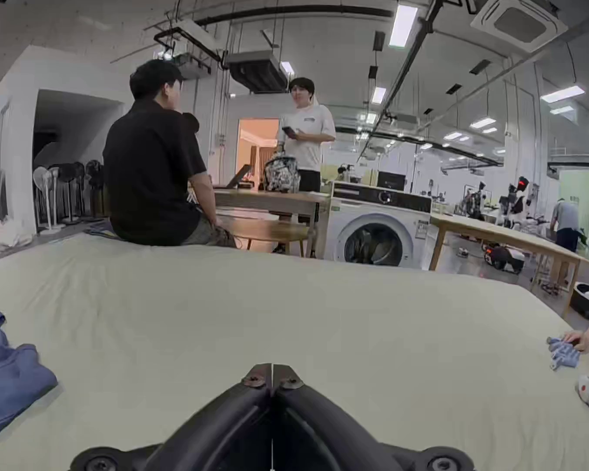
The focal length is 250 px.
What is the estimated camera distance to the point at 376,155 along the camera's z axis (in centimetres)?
766.7

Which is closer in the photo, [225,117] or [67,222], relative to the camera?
[67,222]

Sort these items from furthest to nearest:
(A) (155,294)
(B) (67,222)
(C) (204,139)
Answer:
(C) (204,139), (B) (67,222), (A) (155,294)

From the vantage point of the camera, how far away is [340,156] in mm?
8021

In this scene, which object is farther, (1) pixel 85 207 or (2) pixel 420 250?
(1) pixel 85 207

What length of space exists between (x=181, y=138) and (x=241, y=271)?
0.528 metres

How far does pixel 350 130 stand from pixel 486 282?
26.120ft

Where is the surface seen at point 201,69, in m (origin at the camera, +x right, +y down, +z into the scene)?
(-2.088, -4.035, 4.810)

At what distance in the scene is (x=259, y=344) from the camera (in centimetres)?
39.5

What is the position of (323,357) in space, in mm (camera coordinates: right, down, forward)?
(52, 203, 379)

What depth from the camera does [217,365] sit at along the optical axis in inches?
12.90

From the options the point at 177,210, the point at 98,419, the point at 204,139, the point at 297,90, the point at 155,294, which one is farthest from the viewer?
the point at 204,139

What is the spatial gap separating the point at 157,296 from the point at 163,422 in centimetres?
33.5

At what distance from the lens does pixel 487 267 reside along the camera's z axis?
3.334 metres

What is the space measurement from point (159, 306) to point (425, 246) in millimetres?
1402

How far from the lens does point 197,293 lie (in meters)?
0.543

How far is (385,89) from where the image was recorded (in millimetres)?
5818

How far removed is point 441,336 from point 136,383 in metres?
0.583

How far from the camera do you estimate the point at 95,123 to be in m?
3.920

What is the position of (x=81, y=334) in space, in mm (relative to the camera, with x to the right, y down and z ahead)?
(-378, 170, 303)

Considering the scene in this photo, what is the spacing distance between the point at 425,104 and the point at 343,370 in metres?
9.386

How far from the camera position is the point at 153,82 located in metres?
0.781

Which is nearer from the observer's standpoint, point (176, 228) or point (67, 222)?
point (176, 228)
